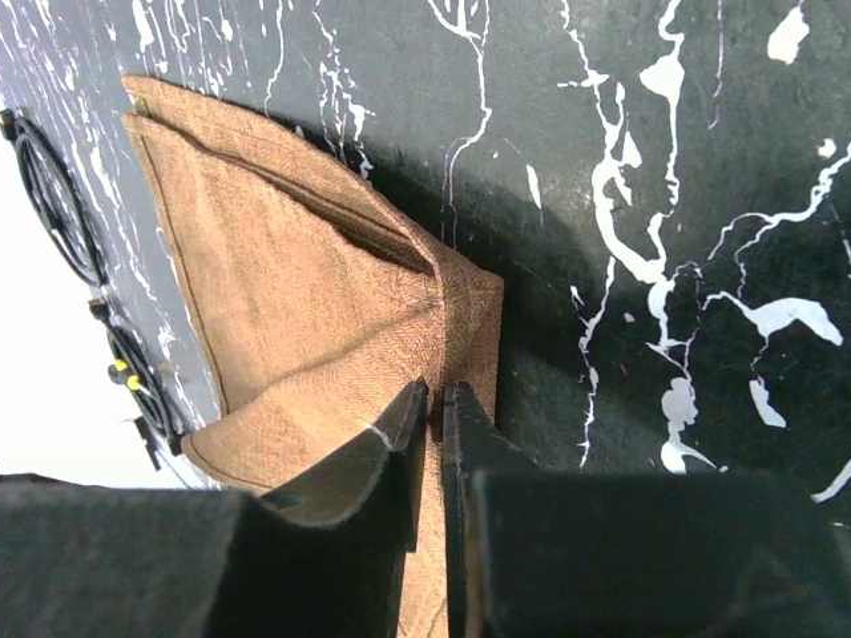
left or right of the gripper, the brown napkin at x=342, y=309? left
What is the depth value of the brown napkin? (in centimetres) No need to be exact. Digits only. 22
